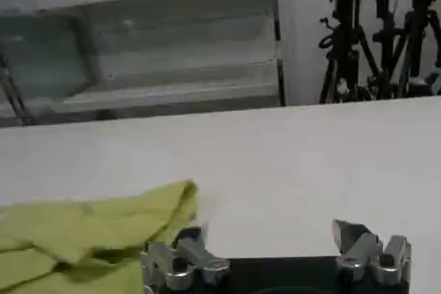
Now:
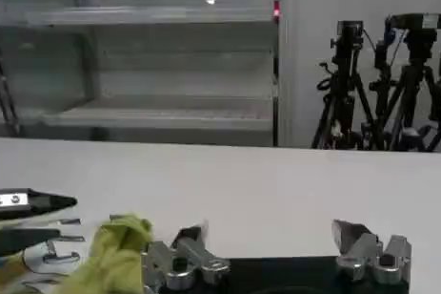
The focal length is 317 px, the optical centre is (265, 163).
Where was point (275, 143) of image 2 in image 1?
[282, 105]
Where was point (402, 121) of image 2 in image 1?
[408, 71]
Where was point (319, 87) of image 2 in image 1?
[321, 45]
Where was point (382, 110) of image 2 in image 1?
[387, 61]
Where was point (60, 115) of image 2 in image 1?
[66, 102]
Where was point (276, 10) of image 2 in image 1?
out of view
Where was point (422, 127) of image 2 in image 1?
[429, 75]
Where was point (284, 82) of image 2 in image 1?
[285, 44]
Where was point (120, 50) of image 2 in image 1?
[115, 29]
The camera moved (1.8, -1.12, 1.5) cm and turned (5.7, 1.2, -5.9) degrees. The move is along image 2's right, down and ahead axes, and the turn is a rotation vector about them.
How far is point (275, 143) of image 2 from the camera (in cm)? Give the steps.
In image 1: (282, 105)
Lens distortion: small
Corrected for the turn = (282, 105) rotated by (-5.7, -1.2, 5.9) degrees = (279, 139)
Parallax in x = 279 - 275 = 4 px, too small to triangulate
Depth by eye ≈ 103.2 cm
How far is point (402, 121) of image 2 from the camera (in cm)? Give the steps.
In image 1: (408, 71)
Lens distortion: small
Corrected for the turn = (408, 71) rotated by (-5.7, -1.2, 5.9) degrees = (404, 119)
Parallax in x = 404 - 402 = 2 px, too small to triangulate
Depth by eye ≈ 118.9 cm
